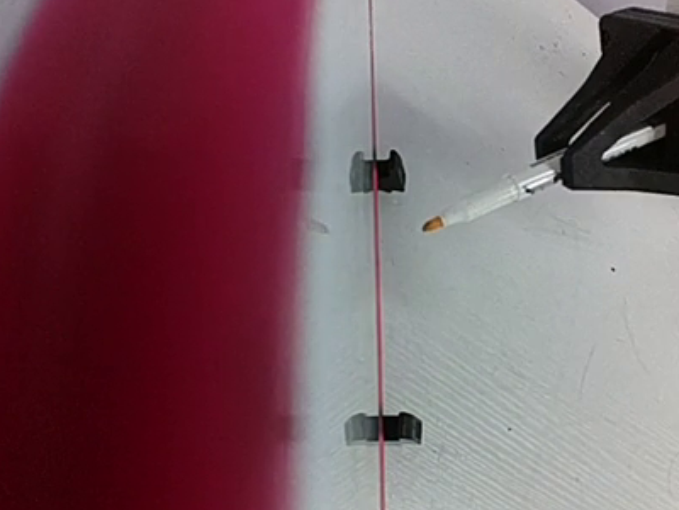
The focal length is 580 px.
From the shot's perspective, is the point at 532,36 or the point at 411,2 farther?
the point at 532,36

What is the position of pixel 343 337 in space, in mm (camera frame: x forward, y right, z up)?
(312, 2, -45)

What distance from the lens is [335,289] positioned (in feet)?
1.062

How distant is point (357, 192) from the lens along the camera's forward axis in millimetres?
358

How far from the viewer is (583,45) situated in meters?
0.557

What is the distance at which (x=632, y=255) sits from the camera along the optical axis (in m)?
0.433

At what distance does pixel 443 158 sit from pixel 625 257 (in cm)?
17.5

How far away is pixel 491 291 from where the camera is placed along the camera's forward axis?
0.363 meters

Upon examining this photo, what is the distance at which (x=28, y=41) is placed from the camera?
0.320m

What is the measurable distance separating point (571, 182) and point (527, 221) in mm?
223

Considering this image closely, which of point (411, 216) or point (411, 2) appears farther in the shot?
point (411, 2)

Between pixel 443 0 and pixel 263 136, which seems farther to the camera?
pixel 443 0

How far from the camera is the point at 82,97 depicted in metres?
0.312

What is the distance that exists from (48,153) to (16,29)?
0.365 feet

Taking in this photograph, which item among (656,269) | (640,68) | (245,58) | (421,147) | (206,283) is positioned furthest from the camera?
(656,269)

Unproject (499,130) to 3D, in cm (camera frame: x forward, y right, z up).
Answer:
(43.7, 12.6, 9.9)

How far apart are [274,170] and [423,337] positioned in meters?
0.131

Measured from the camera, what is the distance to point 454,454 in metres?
0.304

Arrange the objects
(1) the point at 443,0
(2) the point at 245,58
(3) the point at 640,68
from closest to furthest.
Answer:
(3) the point at 640,68 → (2) the point at 245,58 → (1) the point at 443,0

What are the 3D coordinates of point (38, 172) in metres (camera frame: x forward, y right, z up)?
(0.284, -0.164, 0.045)

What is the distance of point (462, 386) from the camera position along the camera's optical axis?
0.325 metres

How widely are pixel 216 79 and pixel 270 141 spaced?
56mm

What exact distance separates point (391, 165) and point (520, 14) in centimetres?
30.3
